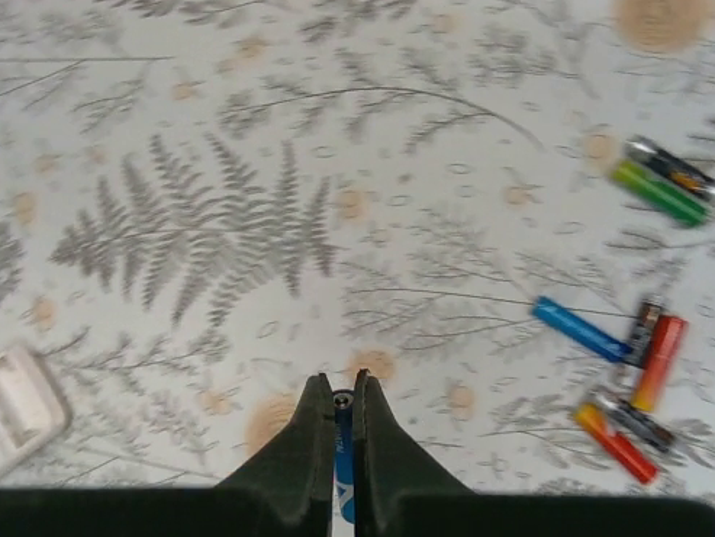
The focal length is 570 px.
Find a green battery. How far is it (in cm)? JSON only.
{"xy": [631, 174], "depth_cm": 24.6}
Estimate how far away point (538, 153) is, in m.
0.262
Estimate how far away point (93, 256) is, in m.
0.303
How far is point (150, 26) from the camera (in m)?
0.296
